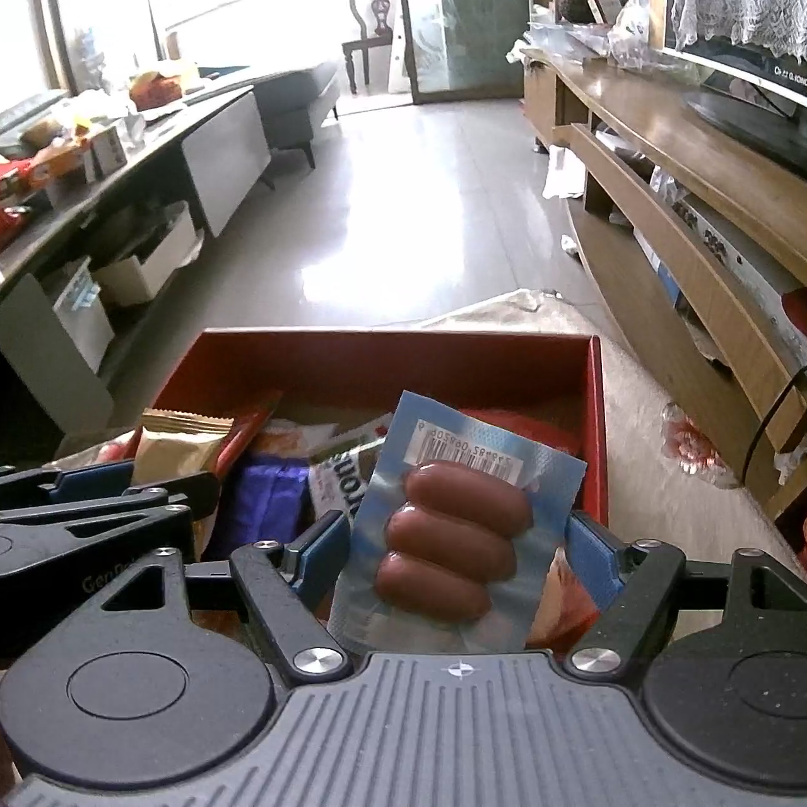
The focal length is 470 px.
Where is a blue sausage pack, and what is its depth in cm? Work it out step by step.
Pixel: (455, 536)
Endpoints: (358, 512), (543, 582)
Apparent size = sqrt((543 - 358)**2 + (582 - 512)**2) = 198 px
True size ~ 5.8 cm
Depth = focal length * true size / apparent size = 470 * 5.8 / 198 = 13.8 cm
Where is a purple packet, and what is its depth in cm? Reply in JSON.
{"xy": [269, 492], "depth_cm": 25.6}
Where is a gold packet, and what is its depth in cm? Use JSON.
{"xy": [178, 445], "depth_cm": 17.7}
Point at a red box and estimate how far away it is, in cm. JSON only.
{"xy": [373, 359], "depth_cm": 30.2}
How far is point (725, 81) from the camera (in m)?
0.697
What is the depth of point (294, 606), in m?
0.070
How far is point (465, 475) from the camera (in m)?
0.136
